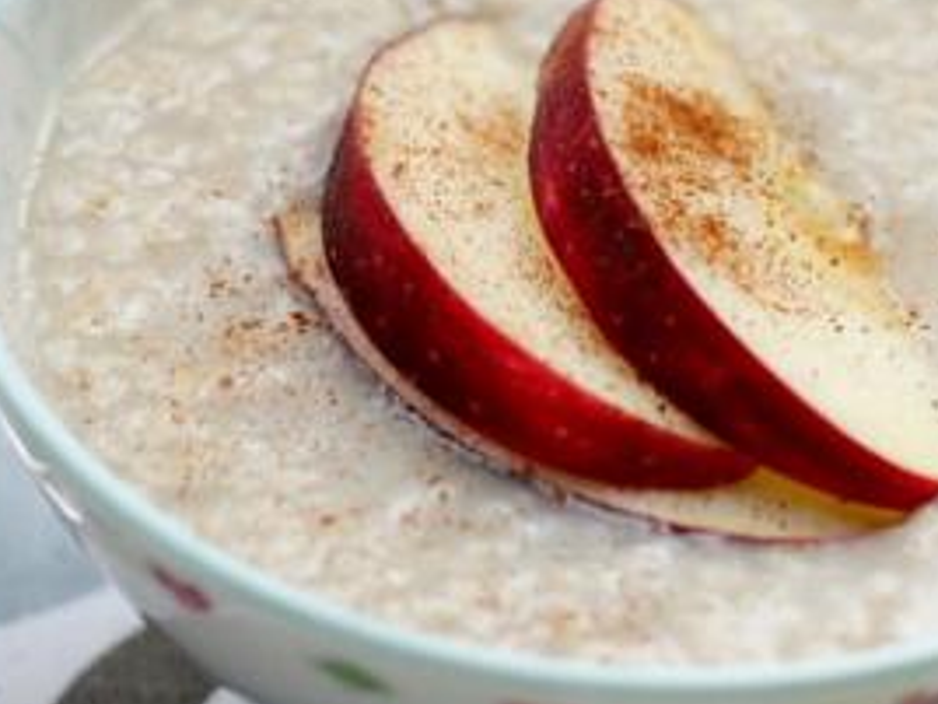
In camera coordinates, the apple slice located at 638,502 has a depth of 423mm.
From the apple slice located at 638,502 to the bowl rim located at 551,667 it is 41mm.
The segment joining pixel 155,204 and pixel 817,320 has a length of 76mm.
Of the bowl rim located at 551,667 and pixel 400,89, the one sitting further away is pixel 400,89.
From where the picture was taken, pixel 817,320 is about 437mm away.
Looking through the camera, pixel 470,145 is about 455mm away.
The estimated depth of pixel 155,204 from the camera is 459mm.
